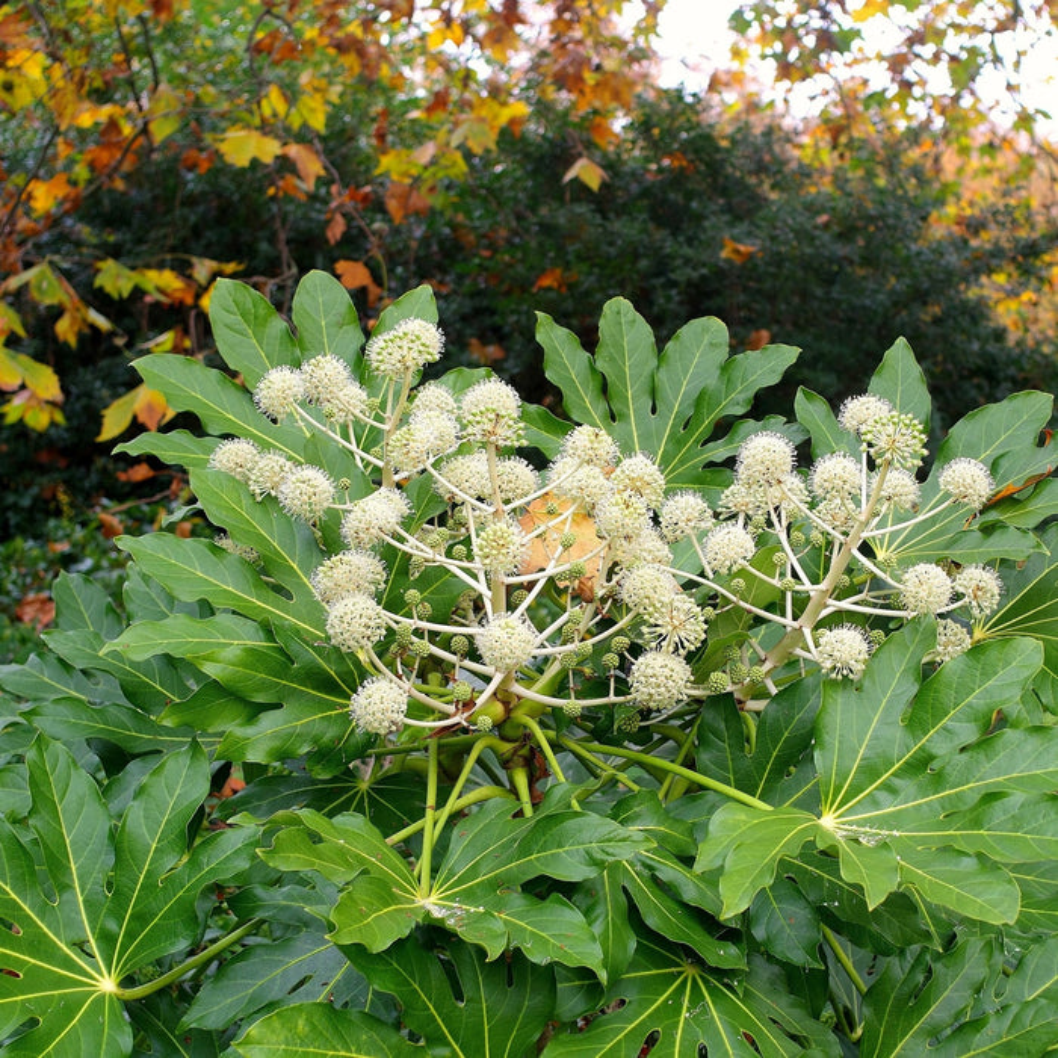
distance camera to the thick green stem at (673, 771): 93.4 cm.
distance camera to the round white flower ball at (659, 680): 90.5 cm.
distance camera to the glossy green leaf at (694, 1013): 86.4 cm.
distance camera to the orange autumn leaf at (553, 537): 103.1 cm.
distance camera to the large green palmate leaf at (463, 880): 85.8 cm.
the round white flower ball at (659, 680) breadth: 3.4 cm.
